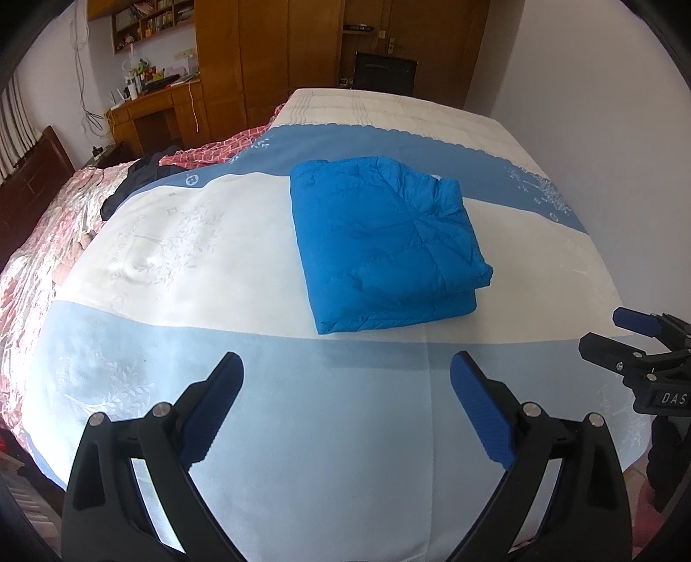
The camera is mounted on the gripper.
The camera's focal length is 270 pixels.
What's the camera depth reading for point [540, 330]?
About 33.4 centimeters.

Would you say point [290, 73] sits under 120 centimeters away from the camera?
No.

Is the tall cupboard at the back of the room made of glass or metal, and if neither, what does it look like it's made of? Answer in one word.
Wood

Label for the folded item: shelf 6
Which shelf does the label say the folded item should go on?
Shelf 6

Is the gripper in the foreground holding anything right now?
No, its jaws are open and nothing is between them.

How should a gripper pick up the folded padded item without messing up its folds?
Grip all the folded layers together along one edge and lift slowly, keeping it level.

